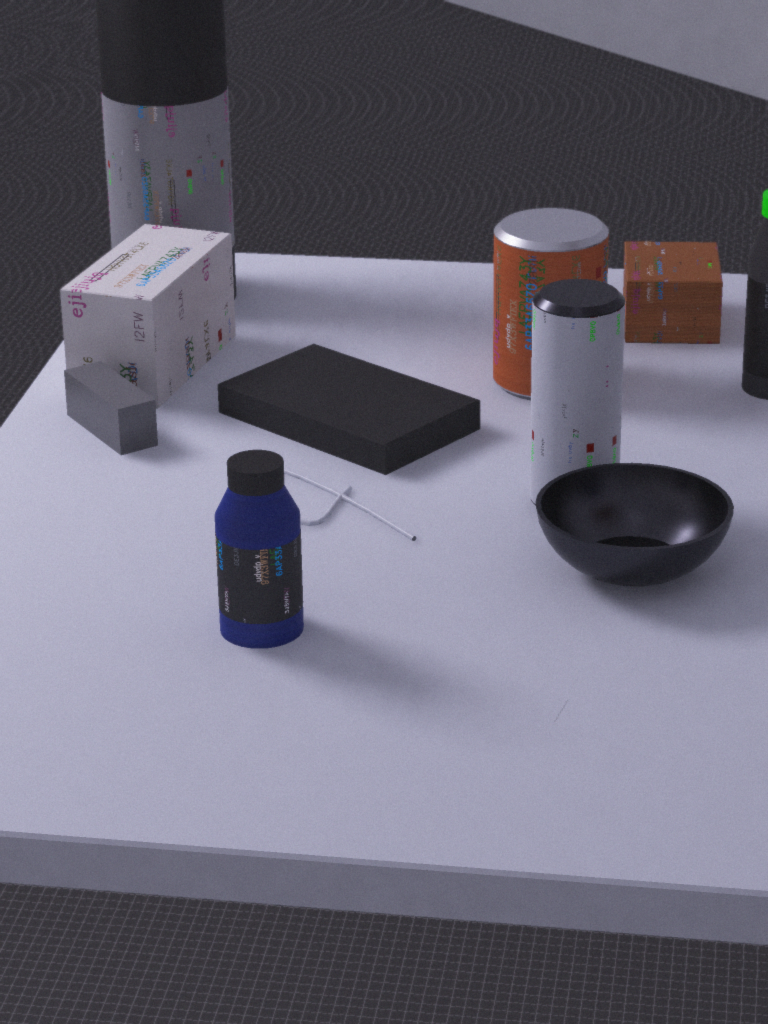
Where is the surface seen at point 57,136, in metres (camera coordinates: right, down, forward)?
(-0.672, -0.773, 5.044)

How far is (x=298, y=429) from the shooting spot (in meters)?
1.542

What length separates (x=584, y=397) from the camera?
1405 millimetres

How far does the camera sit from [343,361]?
161.0cm

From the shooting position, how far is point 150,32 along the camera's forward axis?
5.411 ft

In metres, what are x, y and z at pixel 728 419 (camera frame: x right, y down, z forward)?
(0.221, -0.059, 1.570)

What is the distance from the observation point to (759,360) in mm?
1588

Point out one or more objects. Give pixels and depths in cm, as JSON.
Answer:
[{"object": "can", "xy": [575, 378], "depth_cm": 140.0}, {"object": "bottle", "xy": [258, 554], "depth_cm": 128.5}]

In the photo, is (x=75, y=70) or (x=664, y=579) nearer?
(x=664, y=579)

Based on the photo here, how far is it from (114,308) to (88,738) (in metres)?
0.424

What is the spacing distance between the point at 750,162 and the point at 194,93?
10.804 feet

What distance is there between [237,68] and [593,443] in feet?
13.745

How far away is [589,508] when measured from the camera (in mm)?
1417

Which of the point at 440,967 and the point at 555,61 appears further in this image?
the point at 555,61

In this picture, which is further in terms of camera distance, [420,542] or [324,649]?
[420,542]

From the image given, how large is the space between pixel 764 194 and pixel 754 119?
3.617 metres

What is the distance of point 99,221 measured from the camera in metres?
4.571

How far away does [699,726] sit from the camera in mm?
1233
